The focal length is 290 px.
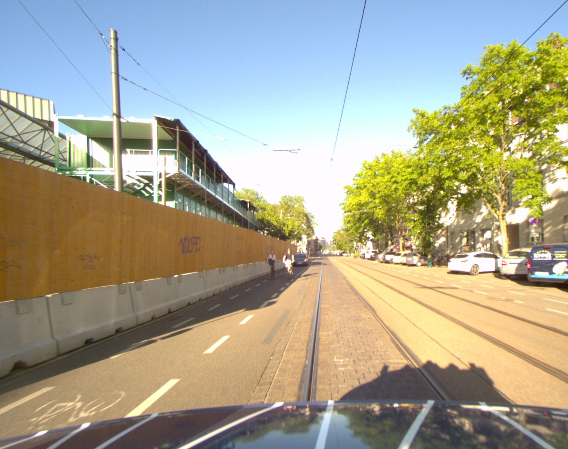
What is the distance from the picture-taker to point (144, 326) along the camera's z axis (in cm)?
751

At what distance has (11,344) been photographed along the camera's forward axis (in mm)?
4730

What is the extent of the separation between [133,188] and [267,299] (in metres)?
13.1

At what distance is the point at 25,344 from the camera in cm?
489

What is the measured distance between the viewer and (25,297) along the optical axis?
5.04 metres

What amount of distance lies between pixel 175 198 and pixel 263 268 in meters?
7.03

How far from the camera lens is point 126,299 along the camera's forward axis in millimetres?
7194

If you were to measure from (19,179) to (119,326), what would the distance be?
3262 mm

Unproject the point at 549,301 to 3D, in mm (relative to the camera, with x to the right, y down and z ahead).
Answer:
(9392, 2664, 8733)

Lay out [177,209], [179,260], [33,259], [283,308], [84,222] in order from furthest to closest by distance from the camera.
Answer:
[177,209]
[179,260]
[283,308]
[84,222]
[33,259]

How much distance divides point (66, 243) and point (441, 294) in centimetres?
1125

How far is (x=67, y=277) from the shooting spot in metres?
5.77

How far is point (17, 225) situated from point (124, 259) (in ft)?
7.84

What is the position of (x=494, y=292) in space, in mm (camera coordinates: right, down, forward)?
(9293, 2929, 11353)

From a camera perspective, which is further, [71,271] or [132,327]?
[132,327]

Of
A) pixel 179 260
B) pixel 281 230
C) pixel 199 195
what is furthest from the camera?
pixel 281 230

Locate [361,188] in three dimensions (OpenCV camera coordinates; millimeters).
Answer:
(12187, -5422, 44041)

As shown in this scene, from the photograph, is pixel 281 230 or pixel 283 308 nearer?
pixel 283 308

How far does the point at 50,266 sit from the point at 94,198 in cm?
155

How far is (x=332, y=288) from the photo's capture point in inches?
539

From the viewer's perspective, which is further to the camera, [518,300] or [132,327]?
[518,300]

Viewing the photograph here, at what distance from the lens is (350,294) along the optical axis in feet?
38.6

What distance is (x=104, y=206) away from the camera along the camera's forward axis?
672 cm
